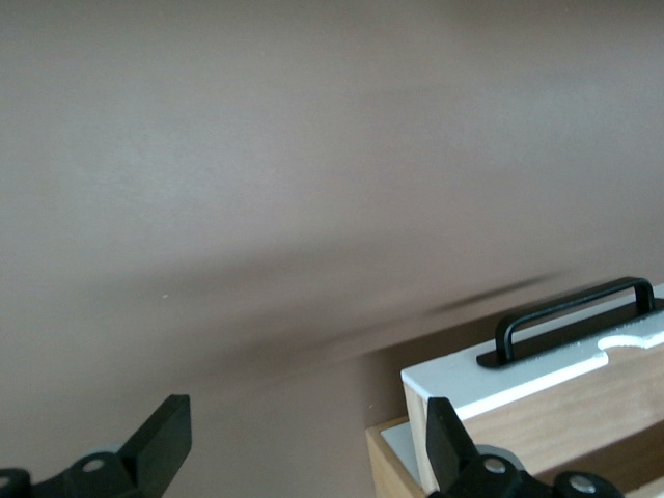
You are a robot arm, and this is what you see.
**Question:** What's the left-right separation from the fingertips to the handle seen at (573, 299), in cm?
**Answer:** About 21.7 centimeters to the right.

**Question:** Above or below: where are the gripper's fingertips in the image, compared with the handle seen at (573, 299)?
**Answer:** The gripper's fingertips appear below the handle seen at (573, 299) in the image.

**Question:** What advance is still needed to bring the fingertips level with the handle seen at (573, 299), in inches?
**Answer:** 7.3 inches more.

